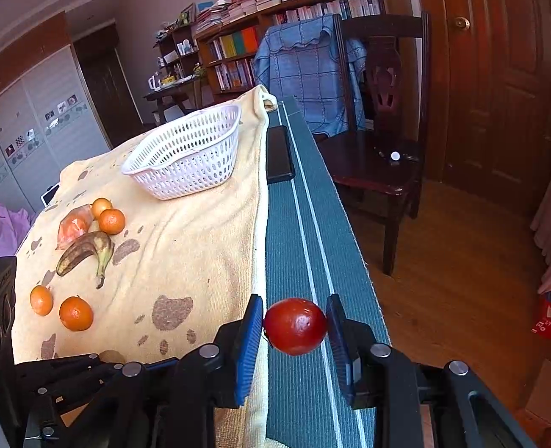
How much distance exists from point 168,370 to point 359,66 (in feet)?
3.807

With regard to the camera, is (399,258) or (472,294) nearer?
(472,294)

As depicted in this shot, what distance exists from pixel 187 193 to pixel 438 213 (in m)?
1.231

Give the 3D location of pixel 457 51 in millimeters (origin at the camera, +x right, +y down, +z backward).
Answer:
(823, -829, -787)

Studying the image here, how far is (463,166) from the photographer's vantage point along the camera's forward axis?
1126 mm

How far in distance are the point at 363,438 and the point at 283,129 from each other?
0.426 meters

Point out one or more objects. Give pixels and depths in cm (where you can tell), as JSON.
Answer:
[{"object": "wooden chair", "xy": [384, 137], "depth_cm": 94.9}, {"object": "panelled door", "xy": [507, 65]}]

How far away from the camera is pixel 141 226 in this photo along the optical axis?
1.040ft

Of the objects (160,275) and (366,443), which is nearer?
(366,443)

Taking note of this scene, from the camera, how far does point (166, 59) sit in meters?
2.400

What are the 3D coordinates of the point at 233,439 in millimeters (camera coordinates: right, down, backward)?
(-26, 117, -105)

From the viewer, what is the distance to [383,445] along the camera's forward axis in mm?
39

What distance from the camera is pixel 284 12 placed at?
114.7 centimetres

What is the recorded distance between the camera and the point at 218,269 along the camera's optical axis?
23.1 cm

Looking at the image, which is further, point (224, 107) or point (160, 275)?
point (224, 107)

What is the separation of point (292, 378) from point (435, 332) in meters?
0.836

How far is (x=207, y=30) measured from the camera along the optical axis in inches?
59.97

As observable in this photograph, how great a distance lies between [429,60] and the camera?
68.4cm
